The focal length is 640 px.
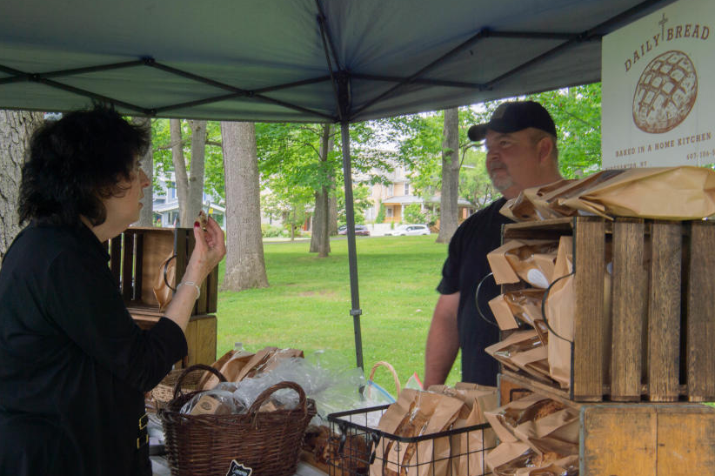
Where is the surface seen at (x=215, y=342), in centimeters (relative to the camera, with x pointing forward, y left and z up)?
(293, 66, -48)

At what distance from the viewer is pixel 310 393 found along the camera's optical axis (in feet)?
7.13

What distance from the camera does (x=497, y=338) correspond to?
2.39 meters

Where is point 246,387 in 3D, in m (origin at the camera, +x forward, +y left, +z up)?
(1.91, 0.34, -0.45)

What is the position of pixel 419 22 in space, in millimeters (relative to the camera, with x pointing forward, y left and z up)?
(2204, -212, 740)

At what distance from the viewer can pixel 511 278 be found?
50.7 inches

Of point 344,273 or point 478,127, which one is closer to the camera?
point 478,127

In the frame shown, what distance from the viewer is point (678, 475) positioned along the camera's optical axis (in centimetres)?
108

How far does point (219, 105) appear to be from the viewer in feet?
10.6

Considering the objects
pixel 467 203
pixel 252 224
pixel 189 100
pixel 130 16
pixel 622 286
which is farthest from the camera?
pixel 467 203

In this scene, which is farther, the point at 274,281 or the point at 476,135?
the point at 274,281

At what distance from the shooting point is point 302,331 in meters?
8.60

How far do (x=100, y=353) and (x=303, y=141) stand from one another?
49.2 ft

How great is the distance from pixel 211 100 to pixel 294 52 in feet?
2.51

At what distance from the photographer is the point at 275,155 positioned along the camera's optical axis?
15546mm

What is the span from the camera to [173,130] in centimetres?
1387

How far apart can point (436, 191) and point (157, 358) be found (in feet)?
130

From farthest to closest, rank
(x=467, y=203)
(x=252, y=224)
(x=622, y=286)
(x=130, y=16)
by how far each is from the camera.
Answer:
(x=467, y=203)
(x=252, y=224)
(x=130, y=16)
(x=622, y=286)

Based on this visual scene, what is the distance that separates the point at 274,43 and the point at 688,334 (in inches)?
71.2

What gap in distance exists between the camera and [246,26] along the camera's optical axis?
222 centimetres

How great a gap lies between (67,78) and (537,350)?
2.44m

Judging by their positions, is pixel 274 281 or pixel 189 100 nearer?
pixel 189 100

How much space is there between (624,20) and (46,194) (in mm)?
1761
